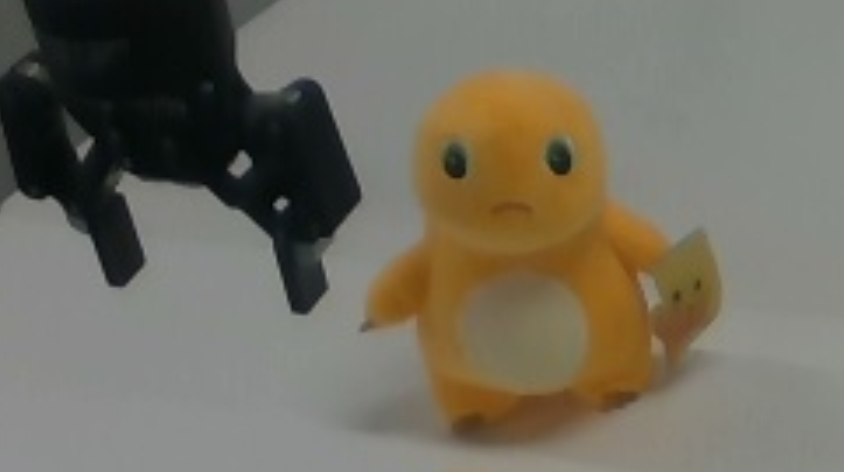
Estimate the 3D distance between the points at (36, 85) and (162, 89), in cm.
8.6
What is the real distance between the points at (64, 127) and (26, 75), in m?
0.034
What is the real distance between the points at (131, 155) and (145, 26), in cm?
8.4
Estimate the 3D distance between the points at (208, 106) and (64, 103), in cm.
7.1
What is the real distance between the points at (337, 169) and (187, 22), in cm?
8.6
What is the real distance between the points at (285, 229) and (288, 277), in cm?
2.7
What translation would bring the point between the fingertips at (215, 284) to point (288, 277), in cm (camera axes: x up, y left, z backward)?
0.1, -3.8, 3.6
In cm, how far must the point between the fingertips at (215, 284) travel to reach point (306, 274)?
5.7
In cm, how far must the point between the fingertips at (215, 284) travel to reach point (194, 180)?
6.6
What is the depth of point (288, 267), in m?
0.881
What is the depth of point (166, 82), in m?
0.819
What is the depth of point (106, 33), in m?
0.801
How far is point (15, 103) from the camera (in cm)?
87.6
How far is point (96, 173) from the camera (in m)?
0.878
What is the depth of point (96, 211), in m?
0.908
